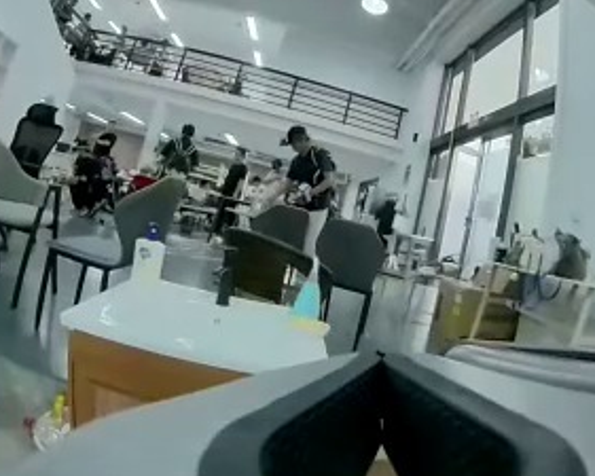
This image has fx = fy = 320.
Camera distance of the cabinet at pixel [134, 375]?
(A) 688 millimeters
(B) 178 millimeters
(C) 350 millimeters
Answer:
A
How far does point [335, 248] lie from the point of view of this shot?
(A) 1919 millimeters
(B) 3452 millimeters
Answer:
A
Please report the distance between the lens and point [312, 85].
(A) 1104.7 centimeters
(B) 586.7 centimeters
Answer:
B
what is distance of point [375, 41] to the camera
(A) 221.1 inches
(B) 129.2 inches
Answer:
A
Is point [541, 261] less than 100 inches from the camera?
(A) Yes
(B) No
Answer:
A
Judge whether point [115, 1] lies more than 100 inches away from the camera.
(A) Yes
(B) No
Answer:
A
